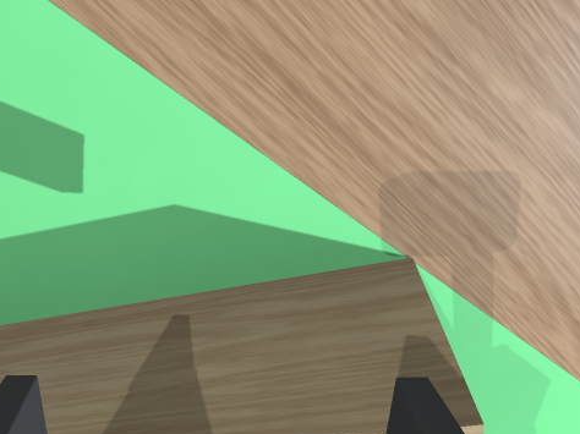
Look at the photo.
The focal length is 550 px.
fingertip distance (pixel (207, 126)) (millimetres) ... 108
pre-approach end effector alignment for the bin near (169, 417) (millimetres; positive means right and up) ... -16, -30
pixel (40, 137) horizontal offset from tool tip (millimetres; count right as positive) ... -65
the bin near (169, 417) along-axis distance ahead of gripper (millimetres) ... 34
Wrist image vertical direction from the gripper's centerline for pixel (40, 137) ... up
forward gripper travel left to pixel (40, 137) (millimetres) ... 98
